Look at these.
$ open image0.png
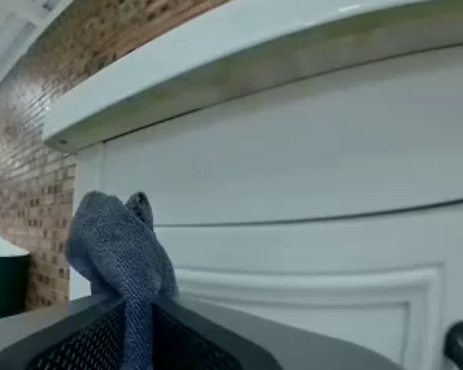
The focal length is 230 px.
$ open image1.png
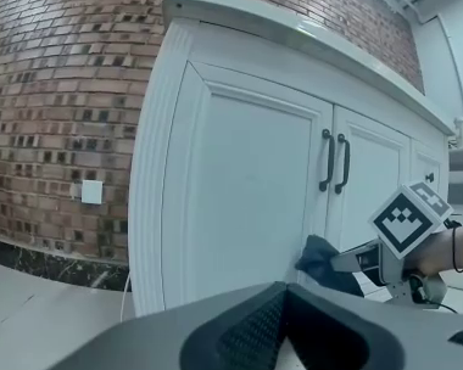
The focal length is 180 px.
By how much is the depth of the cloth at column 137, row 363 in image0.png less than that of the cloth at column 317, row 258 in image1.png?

18.5cm

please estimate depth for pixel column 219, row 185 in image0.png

~17.7cm

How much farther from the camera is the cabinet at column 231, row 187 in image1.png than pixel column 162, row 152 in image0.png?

10.8cm

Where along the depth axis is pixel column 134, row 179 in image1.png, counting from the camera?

~28.0cm

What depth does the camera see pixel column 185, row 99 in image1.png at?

~29.1cm

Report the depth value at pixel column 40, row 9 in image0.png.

~141.6cm

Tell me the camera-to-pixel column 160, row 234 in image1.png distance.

~28.6cm

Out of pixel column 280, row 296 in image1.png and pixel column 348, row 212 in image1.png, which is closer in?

Pixel column 280, row 296 in image1.png

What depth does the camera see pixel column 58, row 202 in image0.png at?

~94.3cm

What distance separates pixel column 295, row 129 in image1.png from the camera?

~32.3cm

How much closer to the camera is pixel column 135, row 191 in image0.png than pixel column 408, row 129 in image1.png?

17.0cm

